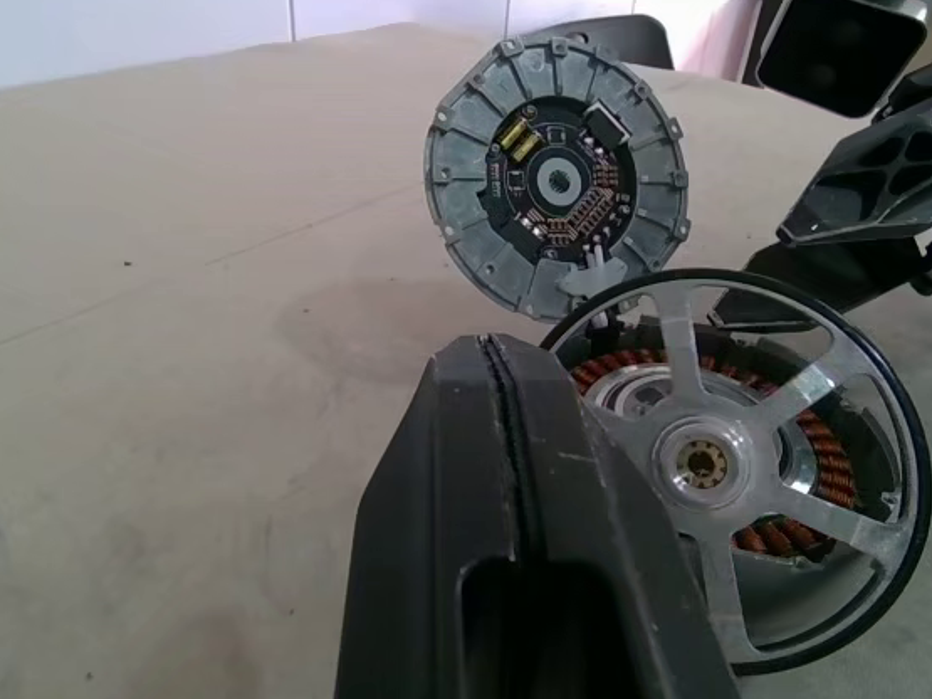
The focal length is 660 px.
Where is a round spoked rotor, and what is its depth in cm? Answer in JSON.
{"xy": [825, 451], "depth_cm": 13.9}
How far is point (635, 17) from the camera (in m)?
1.065
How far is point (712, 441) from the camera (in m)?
0.117
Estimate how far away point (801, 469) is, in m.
0.133
